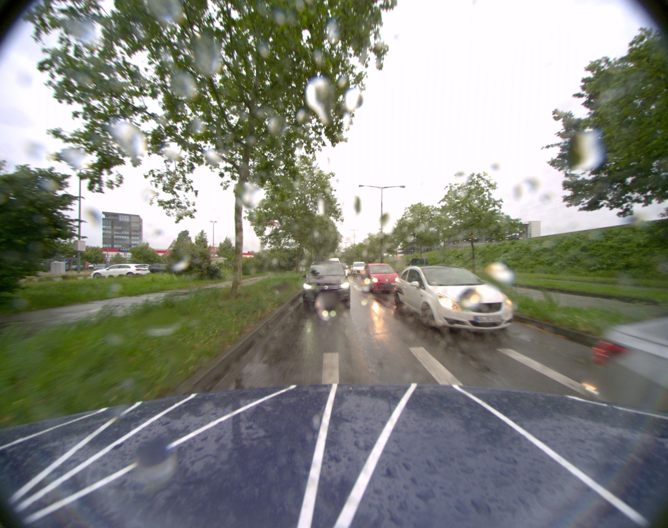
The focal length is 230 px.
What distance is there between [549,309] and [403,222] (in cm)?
3396

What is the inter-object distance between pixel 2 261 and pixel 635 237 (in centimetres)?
4385

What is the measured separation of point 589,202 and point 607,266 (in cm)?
832

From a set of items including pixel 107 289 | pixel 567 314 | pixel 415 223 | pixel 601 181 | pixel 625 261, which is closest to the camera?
pixel 567 314

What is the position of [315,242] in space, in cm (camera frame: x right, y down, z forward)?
(-331, -400, 3964)

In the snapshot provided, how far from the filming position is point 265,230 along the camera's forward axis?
23151 millimetres

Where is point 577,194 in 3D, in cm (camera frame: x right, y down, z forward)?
(1971, -583, 1908)

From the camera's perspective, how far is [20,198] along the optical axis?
7556 millimetres

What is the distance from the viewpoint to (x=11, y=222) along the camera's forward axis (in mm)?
7108

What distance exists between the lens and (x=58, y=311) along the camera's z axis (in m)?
8.04

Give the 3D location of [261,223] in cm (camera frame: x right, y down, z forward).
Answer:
(-636, -370, 2012)

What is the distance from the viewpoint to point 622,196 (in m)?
15.2

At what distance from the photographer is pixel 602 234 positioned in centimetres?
2784

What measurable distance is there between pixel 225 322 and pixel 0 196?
7.82 metres

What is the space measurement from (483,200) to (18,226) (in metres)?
29.0

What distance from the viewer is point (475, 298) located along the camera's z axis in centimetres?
493

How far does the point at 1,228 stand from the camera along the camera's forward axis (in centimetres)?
682

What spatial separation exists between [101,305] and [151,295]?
3001mm

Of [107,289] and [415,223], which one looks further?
[415,223]

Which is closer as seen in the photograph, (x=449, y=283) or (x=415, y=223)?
(x=449, y=283)

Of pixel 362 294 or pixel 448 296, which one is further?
pixel 362 294

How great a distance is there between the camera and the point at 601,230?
29.2 metres

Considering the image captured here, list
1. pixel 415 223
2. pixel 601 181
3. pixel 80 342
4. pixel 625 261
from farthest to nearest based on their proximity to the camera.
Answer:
pixel 415 223 > pixel 625 261 > pixel 601 181 > pixel 80 342
